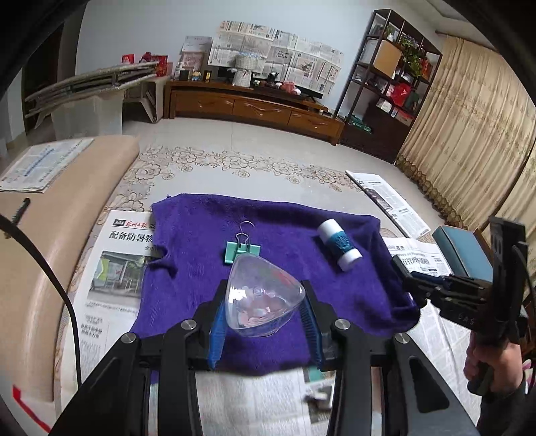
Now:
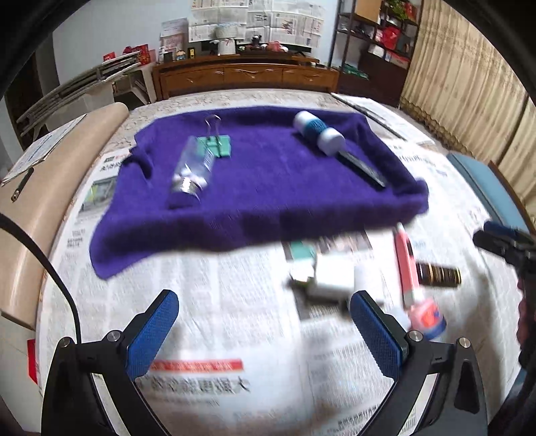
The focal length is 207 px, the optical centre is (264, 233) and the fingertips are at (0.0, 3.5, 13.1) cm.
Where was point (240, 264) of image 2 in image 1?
[270, 386]
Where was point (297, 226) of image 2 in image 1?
[319, 362]
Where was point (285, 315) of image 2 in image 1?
[301, 421]
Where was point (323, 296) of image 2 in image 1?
[328, 408]
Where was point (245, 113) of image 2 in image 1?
[271, 208]
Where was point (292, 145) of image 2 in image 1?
[313, 254]
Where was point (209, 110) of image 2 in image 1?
[236, 197]
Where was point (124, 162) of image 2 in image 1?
[150, 266]
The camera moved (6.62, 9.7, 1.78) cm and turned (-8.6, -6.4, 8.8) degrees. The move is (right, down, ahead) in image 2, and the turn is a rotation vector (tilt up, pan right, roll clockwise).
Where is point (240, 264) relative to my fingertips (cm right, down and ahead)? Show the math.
Match in image 1: (270, 386)
Lens distortion: too large to triangulate
Depth ≈ 16.4 cm
Right of the camera = (x - centre x) × depth / focal length = (240 - 264) × 16.4 / 207 = -1.9 cm
Down from the camera = (y - centre y) × depth / focal length = (264 - 233) × 16.4 / 207 = 2.5 cm
From the fingertips = (right, down, depth) - fingertips = (-1.9, 2.5, 16.4) - (0.0, 3.5, 13.1) = (-1.9, -1.0, 3.3) cm
Would the fingertips close on that exact spot? no
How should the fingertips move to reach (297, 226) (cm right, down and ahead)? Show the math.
Match in image 1: (319, 362)
Lens distortion: too large to triangulate
Depth ≈ 16.6 cm
Right of the camera = (x - centre x) × depth / focal length = (297 - 264) × 16.6 / 207 = 2.6 cm
Down from the camera = (y - centre y) × depth / focal length = (226 - 233) × 16.6 / 207 = -0.6 cm
From the fingertips = (right, down, depth) - fingertips = (2.6, -0.6, 16.6) - (0.0, 3.5, 13.1) = (2.6, -4.1, 3.5) cm
Would the fingertips close on that exact spot? no
